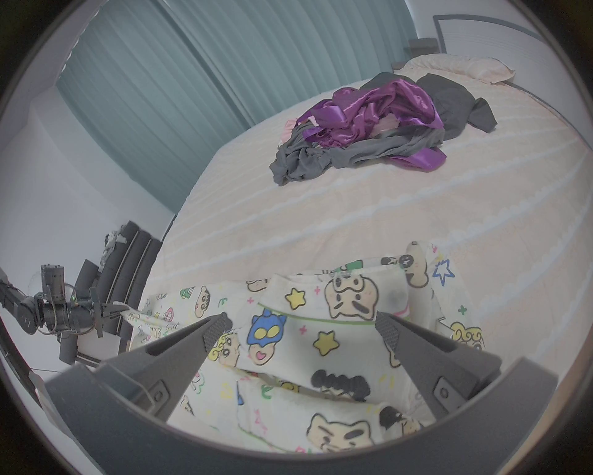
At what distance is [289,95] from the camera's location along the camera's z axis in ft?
3.429

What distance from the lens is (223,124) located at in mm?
1182

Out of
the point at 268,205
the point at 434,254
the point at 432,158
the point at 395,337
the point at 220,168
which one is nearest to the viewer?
the point at 395,337

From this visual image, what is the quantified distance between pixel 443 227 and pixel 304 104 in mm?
1004

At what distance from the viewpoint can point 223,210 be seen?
388mm

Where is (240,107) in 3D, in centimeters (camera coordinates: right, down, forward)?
(-46.5, -108.6, 106.6)

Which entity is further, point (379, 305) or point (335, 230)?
point (335, 230)

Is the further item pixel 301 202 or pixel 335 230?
pixel 301 202

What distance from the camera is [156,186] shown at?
1544mm

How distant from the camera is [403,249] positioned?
0.499ft

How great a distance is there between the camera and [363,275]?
12.7 centimetres

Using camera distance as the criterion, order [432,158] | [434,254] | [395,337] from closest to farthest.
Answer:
[395,337] < [434,254] < [432,158]

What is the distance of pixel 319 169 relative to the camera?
276 mm

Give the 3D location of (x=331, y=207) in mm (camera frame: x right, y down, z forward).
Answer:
(52, -44, 228)

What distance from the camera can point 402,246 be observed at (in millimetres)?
154

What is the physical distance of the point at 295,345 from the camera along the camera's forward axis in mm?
127

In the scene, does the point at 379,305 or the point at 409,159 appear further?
the point at 409,159

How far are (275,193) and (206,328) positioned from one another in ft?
0.936

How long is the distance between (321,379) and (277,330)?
62mm

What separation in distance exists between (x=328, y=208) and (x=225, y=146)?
115.8 centimetres

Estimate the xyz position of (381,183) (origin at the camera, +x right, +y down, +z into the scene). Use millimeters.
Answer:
(126, -79, 212)

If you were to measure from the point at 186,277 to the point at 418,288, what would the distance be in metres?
0.391

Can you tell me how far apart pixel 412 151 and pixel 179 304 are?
0.475m
